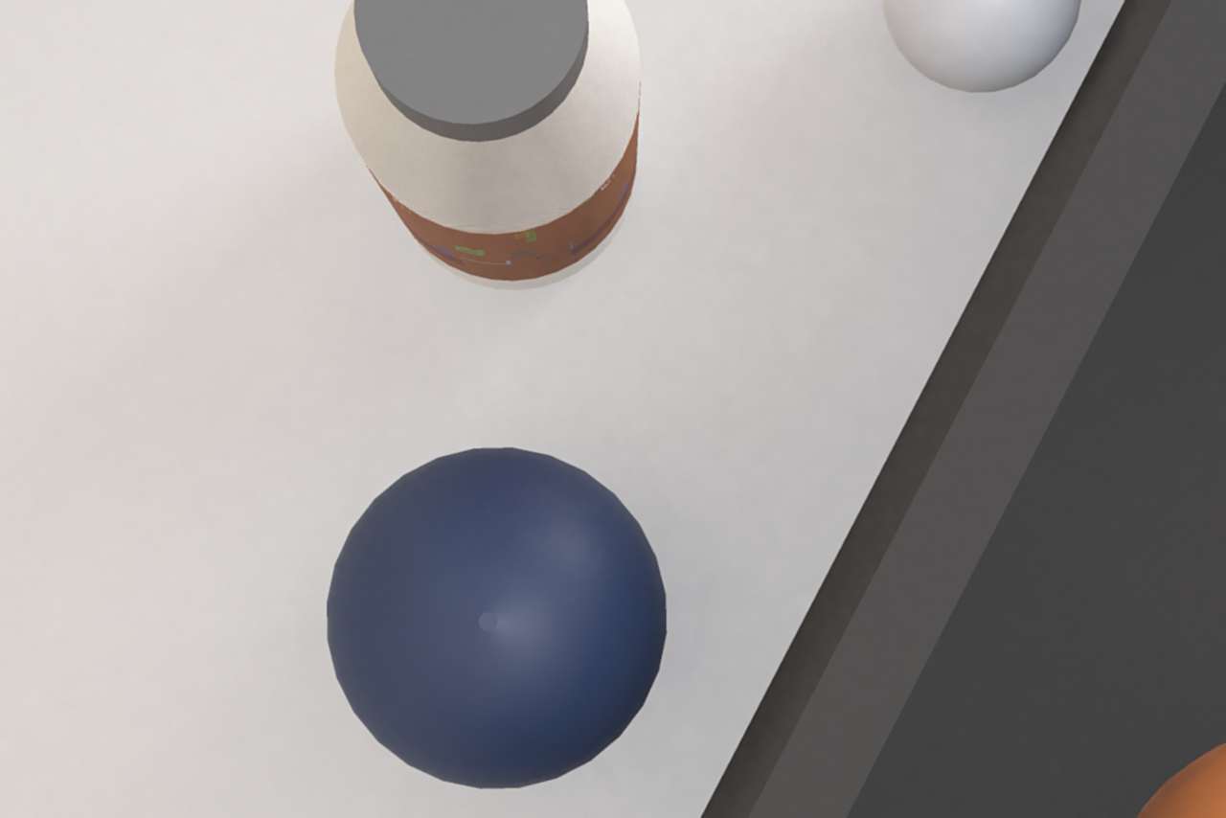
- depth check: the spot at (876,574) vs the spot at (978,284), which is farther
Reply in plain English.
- Farther: the spot at (978,284)
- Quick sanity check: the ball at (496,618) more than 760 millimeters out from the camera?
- no
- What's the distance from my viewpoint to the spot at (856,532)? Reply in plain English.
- Its depth is about 403 millimeters.
